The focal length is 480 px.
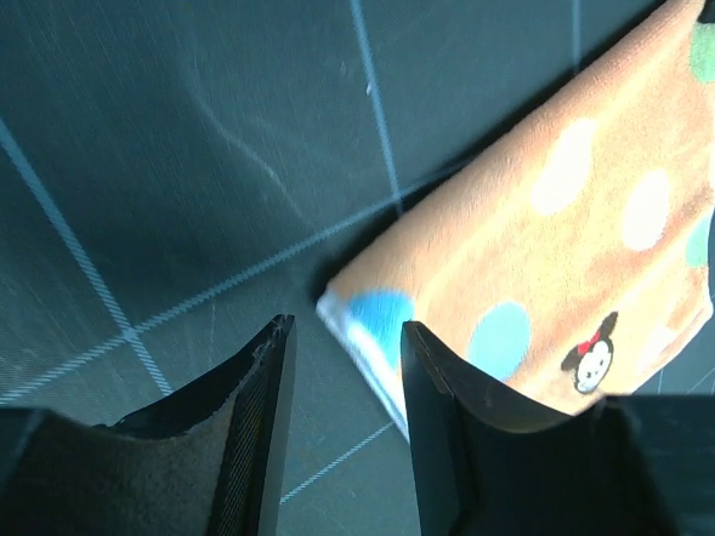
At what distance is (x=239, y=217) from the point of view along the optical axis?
6.09 inches

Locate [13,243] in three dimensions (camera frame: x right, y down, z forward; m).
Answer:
(-0.091, -0.007, 0.124)

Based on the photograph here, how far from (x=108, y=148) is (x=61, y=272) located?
3.7 centimetres

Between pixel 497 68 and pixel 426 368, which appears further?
pixel 497 68

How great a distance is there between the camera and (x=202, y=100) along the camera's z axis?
13.6cm

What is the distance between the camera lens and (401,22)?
0.160 m

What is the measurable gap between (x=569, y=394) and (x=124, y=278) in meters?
0.270

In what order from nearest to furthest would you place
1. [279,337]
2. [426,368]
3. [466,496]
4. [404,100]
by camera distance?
[466,496] → [426,368] → [279,337] → [404,100]

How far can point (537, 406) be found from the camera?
0.077 metres

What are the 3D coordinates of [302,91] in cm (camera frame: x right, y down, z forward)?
(-1.7, -5.6, 15.1)

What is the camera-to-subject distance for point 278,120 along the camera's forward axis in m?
0.150

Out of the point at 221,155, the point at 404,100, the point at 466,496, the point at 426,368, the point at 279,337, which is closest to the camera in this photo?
the point at 466,496

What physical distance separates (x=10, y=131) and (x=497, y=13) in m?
0.165

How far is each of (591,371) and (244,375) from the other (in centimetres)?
27.7

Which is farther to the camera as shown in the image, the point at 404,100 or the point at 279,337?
the point at 404,100

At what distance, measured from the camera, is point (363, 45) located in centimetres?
15.6

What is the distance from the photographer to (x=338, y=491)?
229 mm

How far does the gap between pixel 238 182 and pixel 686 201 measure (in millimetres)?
282

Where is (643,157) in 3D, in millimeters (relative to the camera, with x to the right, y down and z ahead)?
(153, -59, 251)

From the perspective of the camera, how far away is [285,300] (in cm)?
17.5

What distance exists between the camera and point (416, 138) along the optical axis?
7.09 inches

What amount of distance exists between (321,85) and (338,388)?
0.401ft

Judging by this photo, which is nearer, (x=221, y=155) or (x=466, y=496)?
(x=466, y=496)
